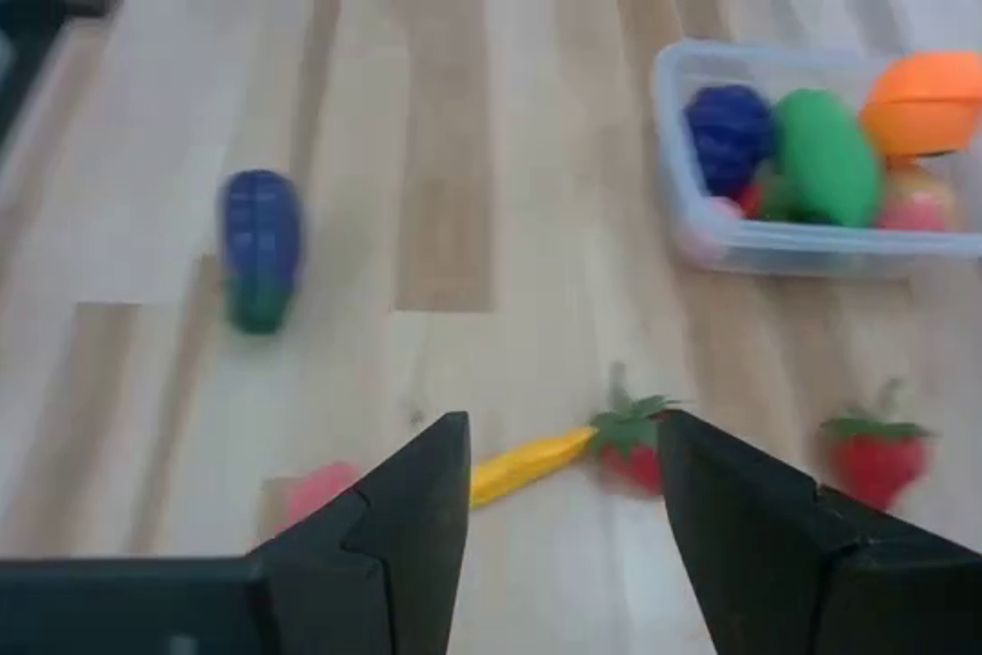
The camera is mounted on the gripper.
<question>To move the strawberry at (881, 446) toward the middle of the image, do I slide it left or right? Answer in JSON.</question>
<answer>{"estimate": "left"}</answer>
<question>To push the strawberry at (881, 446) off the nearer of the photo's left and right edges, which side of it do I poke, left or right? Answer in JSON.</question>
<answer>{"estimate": "left"}</answer>
